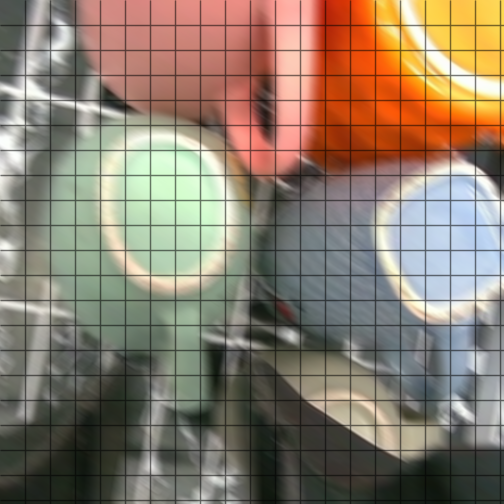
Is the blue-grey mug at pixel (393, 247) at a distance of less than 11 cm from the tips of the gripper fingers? Yes
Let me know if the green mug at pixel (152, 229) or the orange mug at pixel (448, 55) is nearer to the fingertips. The green mug
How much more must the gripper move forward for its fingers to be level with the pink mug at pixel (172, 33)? 8.8 cm
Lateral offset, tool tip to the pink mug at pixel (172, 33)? Left 0.3 cm
